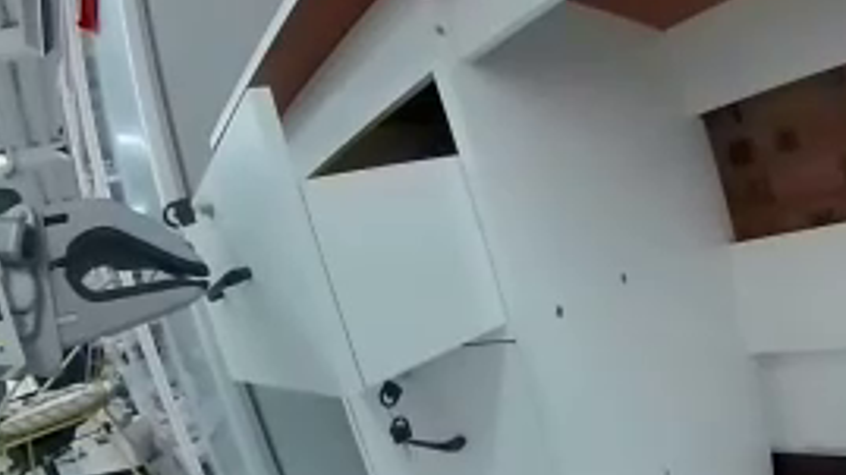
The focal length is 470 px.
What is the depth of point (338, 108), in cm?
39.9
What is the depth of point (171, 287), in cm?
30.0
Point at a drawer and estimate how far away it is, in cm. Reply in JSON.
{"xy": [400, 262], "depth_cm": 27.9}
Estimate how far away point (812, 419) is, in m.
0.56
